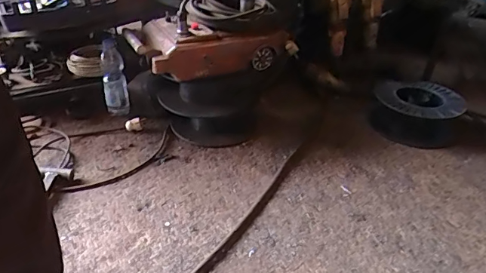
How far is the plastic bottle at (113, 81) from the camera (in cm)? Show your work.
Endpoints: (108, 38), (119, 115)
Real size ≈ 24.2 cm
Apparent size = sqrt((119 - 108)^2 + (115 - 38)^2) = 78 px
Focal length ≈ 430 px
Depth = focal length * real size / apparent size = 430 * 24.2 / 78 = 133.4 cm
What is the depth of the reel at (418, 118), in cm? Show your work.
Endpoints: (371, 111), (466, 111)
Real size ≈ 28.7 cm
Apparent size = 466 - 371 = 95 px
Depth = focal length * real size / apparent size = 430 * 28.7 / 95 = 129.9 cm
